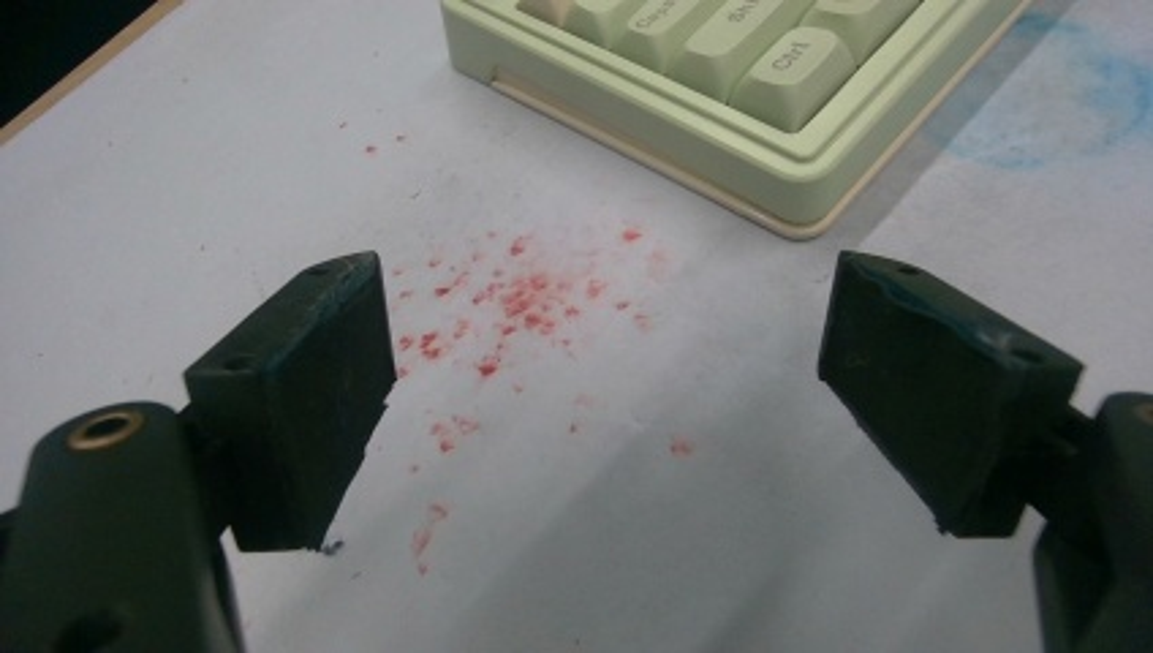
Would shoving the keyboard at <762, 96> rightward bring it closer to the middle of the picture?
no
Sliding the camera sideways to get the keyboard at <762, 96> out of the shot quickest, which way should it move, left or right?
left
